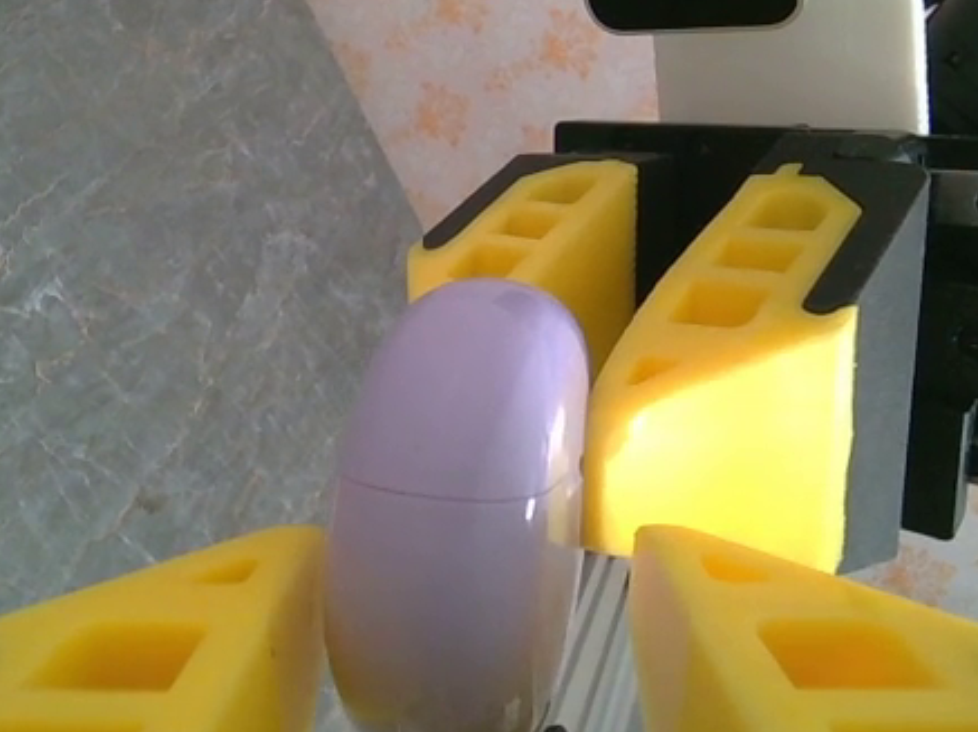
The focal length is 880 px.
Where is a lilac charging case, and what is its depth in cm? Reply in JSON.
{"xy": [455, 533], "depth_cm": 8.2}
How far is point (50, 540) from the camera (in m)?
0.340
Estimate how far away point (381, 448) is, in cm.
8.6
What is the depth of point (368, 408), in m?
0.089
